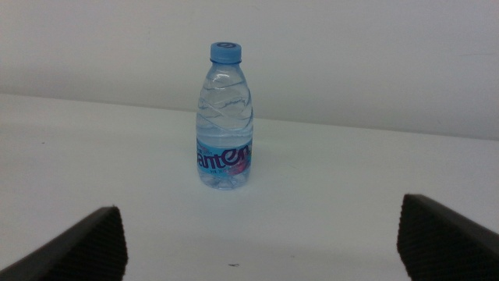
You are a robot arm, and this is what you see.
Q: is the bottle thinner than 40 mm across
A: no
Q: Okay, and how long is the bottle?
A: about 162 mm
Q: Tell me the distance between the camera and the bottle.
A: about 358 mm
